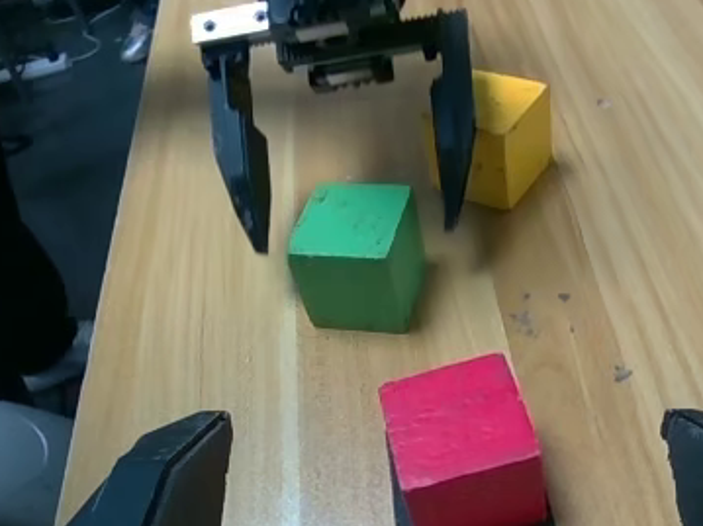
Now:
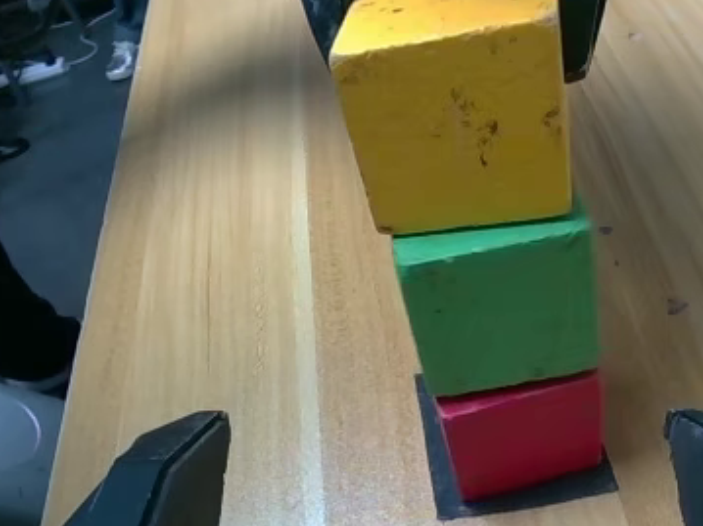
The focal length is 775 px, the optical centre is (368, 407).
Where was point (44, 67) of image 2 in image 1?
[47, 63]
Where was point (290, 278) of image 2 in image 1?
[278, 333]
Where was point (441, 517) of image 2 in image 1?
out of view
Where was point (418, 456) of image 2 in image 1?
[385, 508]
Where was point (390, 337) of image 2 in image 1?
[366, 394]
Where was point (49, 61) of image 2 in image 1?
[52, 57]
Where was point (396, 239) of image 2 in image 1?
moved
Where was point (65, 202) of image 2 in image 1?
[69, 200]
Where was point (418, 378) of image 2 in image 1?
[387, 434]
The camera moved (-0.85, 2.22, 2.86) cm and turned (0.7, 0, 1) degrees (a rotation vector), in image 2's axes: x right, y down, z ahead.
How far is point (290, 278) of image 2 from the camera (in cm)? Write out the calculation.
In image 1: (278, 333)
Lens distortion: small
Corrected for the turn = (278, 333) rotated by (-0.7, 0, -1) degrees = (277, 344)
Shift in y = 344 - 278 = 66 px
Pixels from centre = 344 - 407 = -63 px
Depth = (focal length * move down - pixels from centre * move ahead) / shift = (775 * 2.22 - (-63) * 2.86) / 66 = (1720.5 - (-180.18)) / 66 = 1900.68 / 66 = 28.8 cm
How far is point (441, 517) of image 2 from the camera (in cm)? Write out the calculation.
In image 1: out of view, so can't triangulate
Depth by eye ~ 21.6 cm
